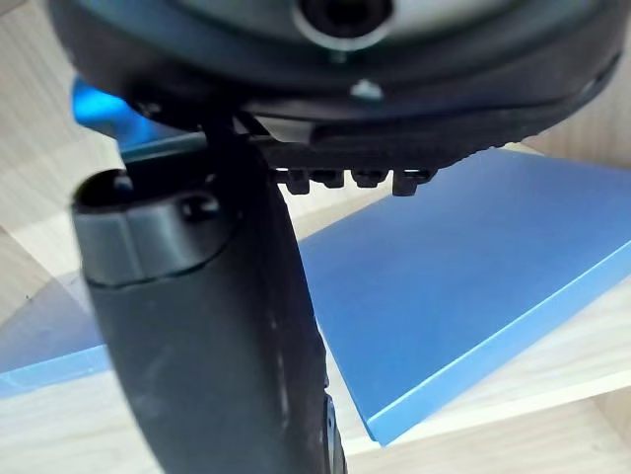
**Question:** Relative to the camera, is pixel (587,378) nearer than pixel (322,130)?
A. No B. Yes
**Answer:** A

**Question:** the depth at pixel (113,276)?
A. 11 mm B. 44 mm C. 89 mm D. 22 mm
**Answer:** B

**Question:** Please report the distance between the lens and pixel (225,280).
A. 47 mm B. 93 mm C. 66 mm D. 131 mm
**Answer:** A

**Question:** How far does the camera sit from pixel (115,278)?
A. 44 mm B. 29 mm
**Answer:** A

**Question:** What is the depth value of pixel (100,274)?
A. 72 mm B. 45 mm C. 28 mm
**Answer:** B

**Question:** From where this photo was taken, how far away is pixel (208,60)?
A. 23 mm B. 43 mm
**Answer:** B

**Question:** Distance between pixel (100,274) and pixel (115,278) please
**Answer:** 3 mm

